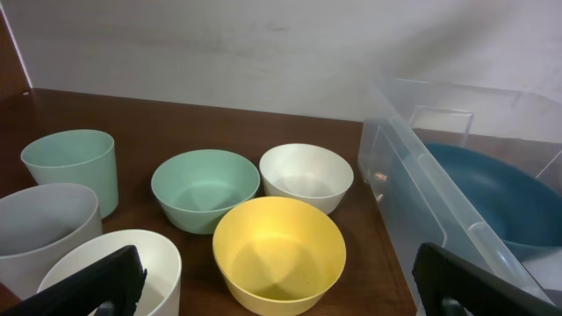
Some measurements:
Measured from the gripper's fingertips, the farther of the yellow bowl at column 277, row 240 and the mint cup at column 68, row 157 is the mint cup.
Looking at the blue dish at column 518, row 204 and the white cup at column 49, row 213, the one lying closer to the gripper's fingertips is the white cup.
